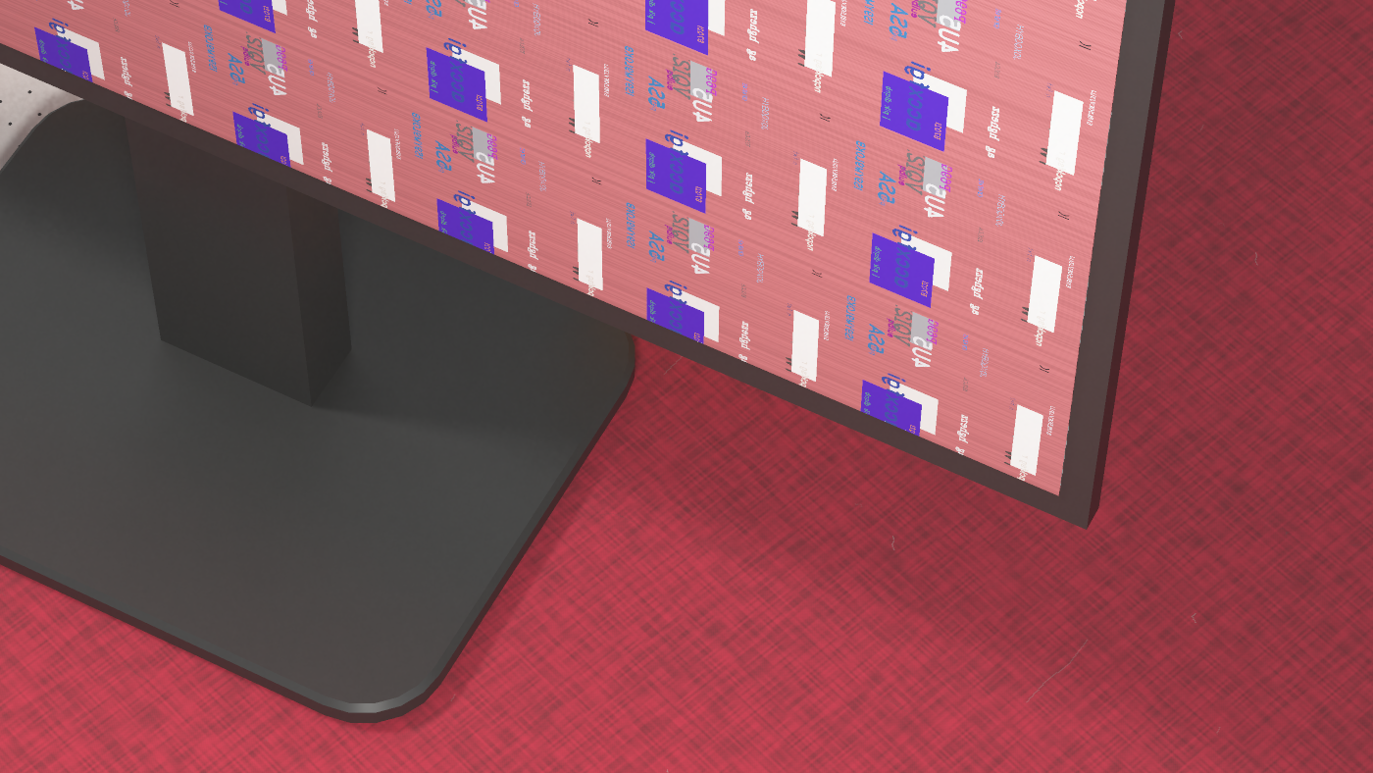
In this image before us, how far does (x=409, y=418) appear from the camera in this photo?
1355 mm

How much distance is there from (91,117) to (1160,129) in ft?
1.15

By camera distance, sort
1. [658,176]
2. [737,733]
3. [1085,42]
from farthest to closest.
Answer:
[737,733], [658,176], [1085,42]

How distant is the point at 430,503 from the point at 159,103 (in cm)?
16.6

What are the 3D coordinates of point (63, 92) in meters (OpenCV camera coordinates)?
(-0.206, -0.097, 1.441)

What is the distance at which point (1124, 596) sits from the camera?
1.33 m

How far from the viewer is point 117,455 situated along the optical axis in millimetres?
1346

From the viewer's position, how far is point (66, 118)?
142.2cm

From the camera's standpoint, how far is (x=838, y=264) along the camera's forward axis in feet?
3.74

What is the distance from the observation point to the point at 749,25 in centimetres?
108.0

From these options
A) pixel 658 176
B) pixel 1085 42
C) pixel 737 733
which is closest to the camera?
pixel 1085 42

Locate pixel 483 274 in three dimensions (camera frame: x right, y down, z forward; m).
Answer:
(-0.065, -0.036, 1.387)

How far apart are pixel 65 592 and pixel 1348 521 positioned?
396 mm

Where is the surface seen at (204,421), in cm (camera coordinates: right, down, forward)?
(-15.0, 1.1, 135.4)

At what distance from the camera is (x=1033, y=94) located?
1.05 meters

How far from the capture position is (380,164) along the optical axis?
3.974ft

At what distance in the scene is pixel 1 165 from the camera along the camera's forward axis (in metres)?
1.42

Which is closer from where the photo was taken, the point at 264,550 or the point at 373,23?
the point at 373,23

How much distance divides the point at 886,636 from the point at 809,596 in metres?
0.03

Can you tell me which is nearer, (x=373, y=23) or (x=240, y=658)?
(x=373, y=23)

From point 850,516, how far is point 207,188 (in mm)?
225

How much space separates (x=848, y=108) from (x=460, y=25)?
117mm

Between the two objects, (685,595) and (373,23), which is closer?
(373,23)
